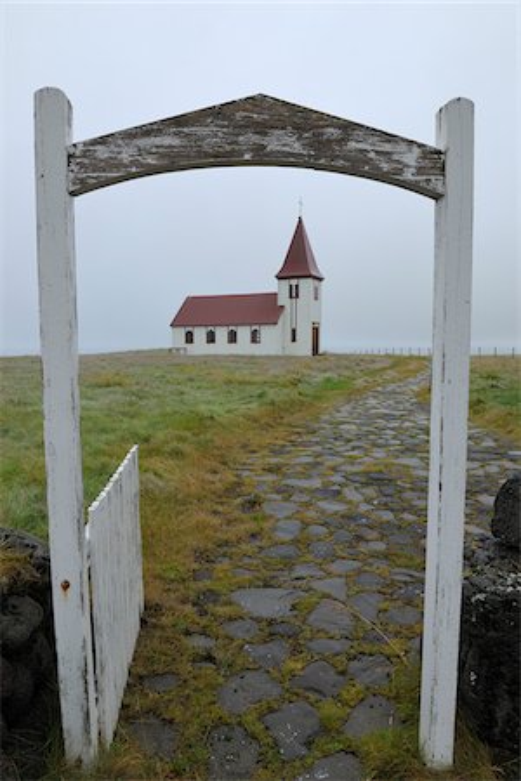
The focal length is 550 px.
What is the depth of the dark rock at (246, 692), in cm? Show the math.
Opposite edges: (220, 704), (274, 681)
Physical size ≈ 32.7 cm
Size in pixels = √((274 - 220)² + (704 - 681)²) = 59 px
Depth = focal length × physical size / size in pixels = 550 × 32.7 / 59 = 304.8 cm
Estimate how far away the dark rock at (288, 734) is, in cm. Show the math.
Opposite edges: (282, 706), (306, 753)
Physical size ≈ 26.5 cm
Size in pixels = √((306 - 282)² + (753 - 706)²) = 53 px
Depth = focal length × physical size / size in pixels = 550 × 26.5 / 53 = 275.0 cm
